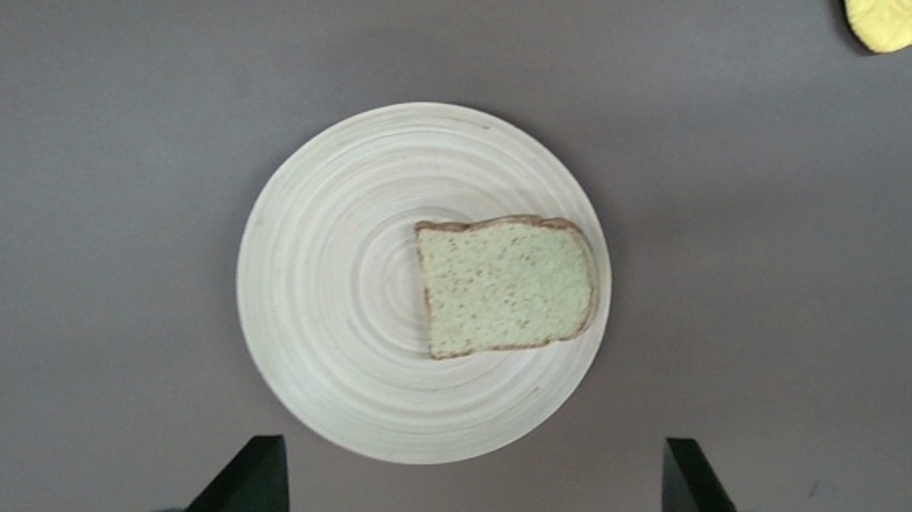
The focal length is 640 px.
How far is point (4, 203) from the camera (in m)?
0.504
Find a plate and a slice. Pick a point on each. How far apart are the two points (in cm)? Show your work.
Plate: pixel (330, 283), depth ≈ 52.3 cm
Slice: pixel (507, 283), depth ≈ 51.9 cm
Difference in the image plane ≈ 14.6 cm
Depth difference = 52.3 − 51.9 = 0.4 cm
Straight-line distance = √(difference in the image plane² + depth difference²) = √(14.6² + 0.4²) = 14.6 cm
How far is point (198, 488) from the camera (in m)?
0.557
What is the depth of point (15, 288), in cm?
51.4
